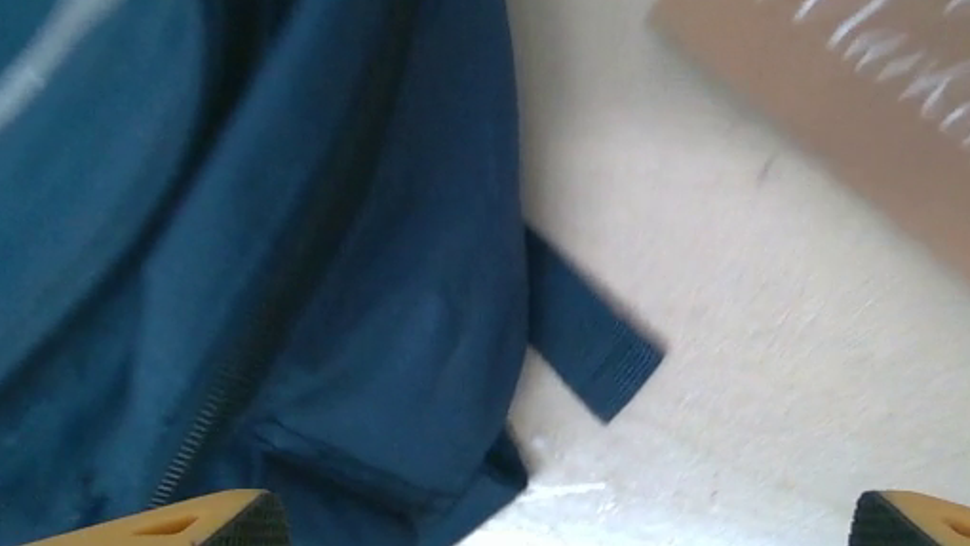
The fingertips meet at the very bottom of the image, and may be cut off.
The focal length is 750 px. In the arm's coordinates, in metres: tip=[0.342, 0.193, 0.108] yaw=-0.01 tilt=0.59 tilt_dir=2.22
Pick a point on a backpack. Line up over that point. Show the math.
Backpack: at (252, 265)
Spot straight below the gripper: (718, 407)
Offset right in the picture ≈ -0.079 m
Offset up in the picture ≈ 0.034 m
Picture right, in the arm's axes = (cos(yaw), sin(yaw)) = (cos(-0.01), sin(-0.01)) = (1.000, -0.010)
Picture up, in the arm's axes = (-sin(yaw), cos(yaw)) = (0.010, 1.000)
Move = offset right · picture right + offset up · picture up = -0.079 · (1.000, -0.010) + 0.034 · (0.010, 1.000) = (-0.079, 0.035) m
Target = tip + move = (0.342, 0.193) + (-0.079, 0.035) = (0.263, 0.228) m
Distance to move = √((-0.079)² + 0.035²) = 0.086 m
Lined up to begin with (within 0.02 m)? 0.086 ≥ 0.02, so no
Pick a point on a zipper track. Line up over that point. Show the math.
Zipper track: at (341, 193)
Spot straight below the gripper: (718, 407)
Offset right in the picture ≈ -0.069 m
Offset up in the picture ≈ 0.049 m
Picture right, in the arm's axes = (cos(yaw), sin(yaw)) = (cos(-0.01), sin(-0.01)) = (1.000, -0.010)
Picture up, in the arm's axes = (-sin(yaw), cos(yaw)) = (0.010, 1.000)
Move = offset right · picture right + offset up · picture up = -0.069 · (1.000, -0.010) + 0.049 · (0.010, 1.000) = (-0.069, 0.050) m
Target = tip + move = (0.342, 0.193) + (-0.069, 0.050) = (0.273, 0.243) m
Distance to move = √((-0.069)² + 0.050²) = 0.085 m
Lined up to begin with (within 0.02 m)? 0.085 ≥ 0.02, so no
